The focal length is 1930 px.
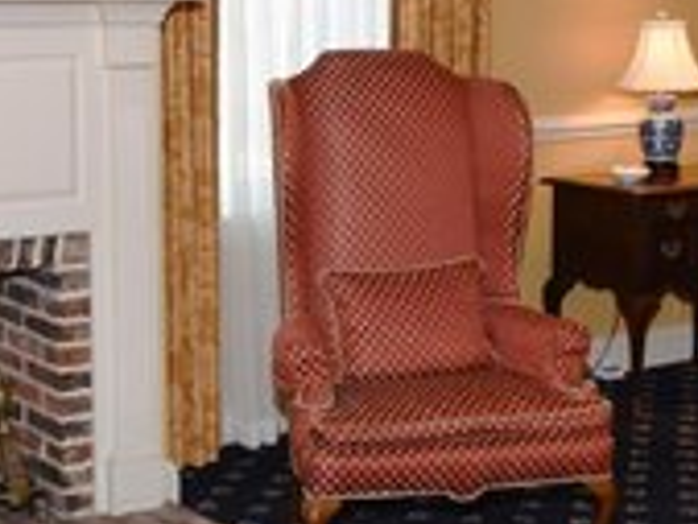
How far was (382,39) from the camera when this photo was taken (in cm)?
641

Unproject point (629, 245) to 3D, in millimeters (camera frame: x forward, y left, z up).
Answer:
(6598, -965, 57)

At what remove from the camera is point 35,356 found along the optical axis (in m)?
5.42

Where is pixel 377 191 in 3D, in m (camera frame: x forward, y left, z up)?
(5.28, -0.08, 0.19)

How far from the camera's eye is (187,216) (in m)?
5.88

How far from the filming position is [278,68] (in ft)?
20.2

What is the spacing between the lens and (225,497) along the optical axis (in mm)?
5674

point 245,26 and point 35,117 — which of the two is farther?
point 245,26

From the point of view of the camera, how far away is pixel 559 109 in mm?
7007

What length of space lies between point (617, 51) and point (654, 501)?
2.16 metres

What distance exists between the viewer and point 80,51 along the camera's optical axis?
203 inches

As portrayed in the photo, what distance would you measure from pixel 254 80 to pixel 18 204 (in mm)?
1218

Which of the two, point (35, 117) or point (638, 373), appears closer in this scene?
point (35, 117)

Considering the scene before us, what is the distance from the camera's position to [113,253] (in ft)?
17.3

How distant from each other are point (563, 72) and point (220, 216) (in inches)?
63.1

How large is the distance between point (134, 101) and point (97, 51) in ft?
0.57

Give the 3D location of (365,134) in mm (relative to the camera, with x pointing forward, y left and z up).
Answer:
(5294, -46, 351)

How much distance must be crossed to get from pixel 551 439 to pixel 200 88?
5.56 feet

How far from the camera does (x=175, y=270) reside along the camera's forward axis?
5.87 m

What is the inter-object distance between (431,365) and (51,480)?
1.14 meters
